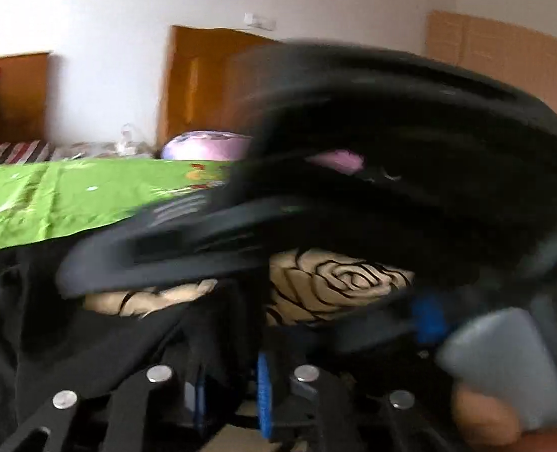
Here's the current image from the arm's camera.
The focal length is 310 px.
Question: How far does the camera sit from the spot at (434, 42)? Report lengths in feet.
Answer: 8.1 feet

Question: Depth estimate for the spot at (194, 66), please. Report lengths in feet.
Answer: 4.6 feet

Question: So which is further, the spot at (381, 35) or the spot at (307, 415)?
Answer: the spot at (381, 35)

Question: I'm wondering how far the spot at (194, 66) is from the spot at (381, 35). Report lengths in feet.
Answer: 5.7 feet

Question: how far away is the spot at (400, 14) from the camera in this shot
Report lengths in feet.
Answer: 7.3 feet

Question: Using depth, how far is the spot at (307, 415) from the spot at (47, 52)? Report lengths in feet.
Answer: 5.6 feet

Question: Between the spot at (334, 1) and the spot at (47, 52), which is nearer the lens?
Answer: the spot at (47, 52)

